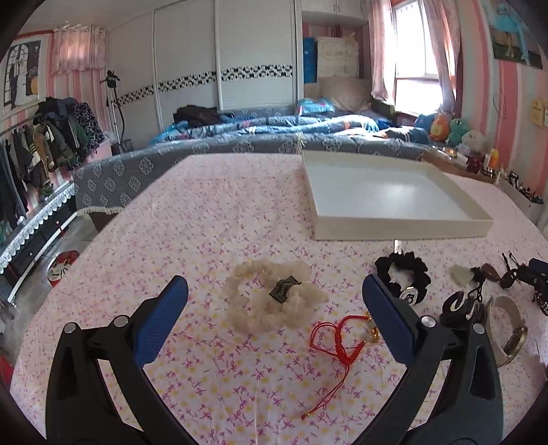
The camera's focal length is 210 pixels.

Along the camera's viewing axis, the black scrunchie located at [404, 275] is 0.6 feet out.
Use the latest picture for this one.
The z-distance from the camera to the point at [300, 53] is 6.6 feet.
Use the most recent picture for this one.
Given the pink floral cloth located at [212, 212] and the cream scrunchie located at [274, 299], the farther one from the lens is the pink floral cloth.
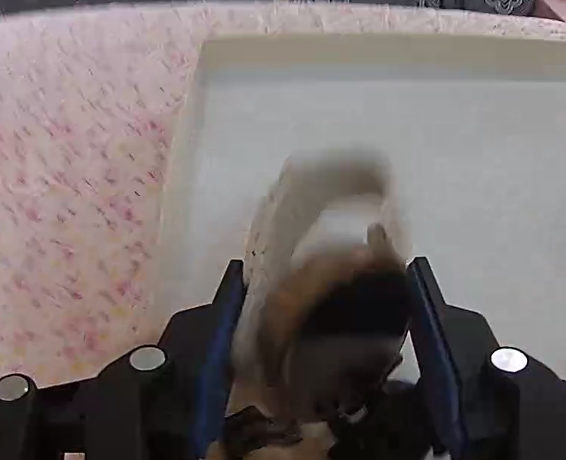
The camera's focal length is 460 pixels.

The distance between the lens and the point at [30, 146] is 0.8 feet.
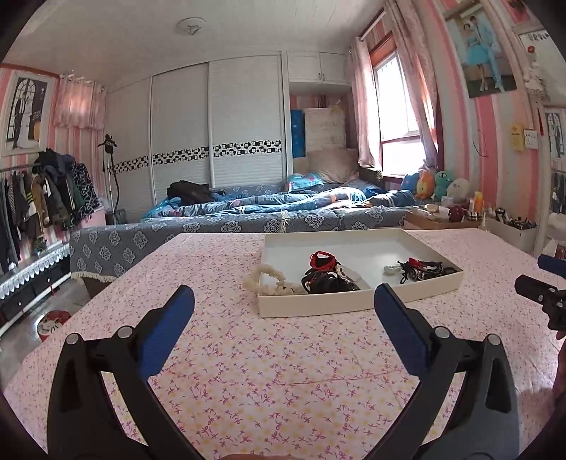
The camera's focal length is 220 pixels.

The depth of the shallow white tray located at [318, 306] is 0.8 feet.
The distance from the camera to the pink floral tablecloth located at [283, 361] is 0.6 feet.
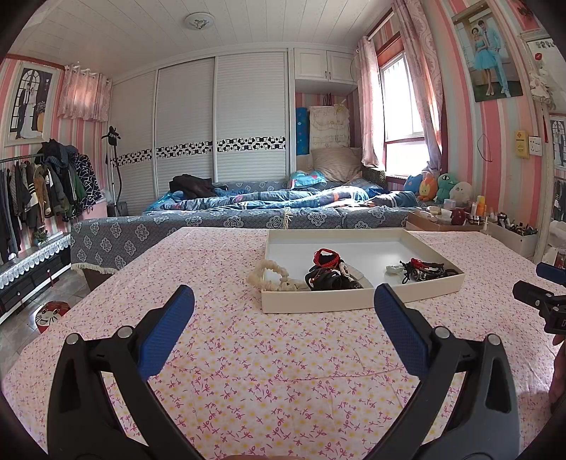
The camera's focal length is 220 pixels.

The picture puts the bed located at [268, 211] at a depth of 3.0 feet.
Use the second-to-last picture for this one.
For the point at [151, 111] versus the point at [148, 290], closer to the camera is the point at [148, 290].
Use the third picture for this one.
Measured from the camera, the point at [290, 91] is 8.9 feet away.
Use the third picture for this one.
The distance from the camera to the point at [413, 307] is 0.8 feet.
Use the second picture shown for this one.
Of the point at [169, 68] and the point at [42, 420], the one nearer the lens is the point at [42, 420].
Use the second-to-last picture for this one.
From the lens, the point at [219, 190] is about 8.7 feet away.
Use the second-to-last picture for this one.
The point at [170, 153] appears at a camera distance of 8.7 feet.
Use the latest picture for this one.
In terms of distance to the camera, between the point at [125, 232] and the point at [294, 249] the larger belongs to the point at [125, 232].
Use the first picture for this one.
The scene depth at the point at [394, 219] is 0.7 feet.
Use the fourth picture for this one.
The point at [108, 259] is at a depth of 2.9 feet.
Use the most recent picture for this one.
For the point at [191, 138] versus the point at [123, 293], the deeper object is the point at [191, 138].
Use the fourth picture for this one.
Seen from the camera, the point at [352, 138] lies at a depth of 9.1 feet.
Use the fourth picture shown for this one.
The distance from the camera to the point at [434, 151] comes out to 4.1 feet.
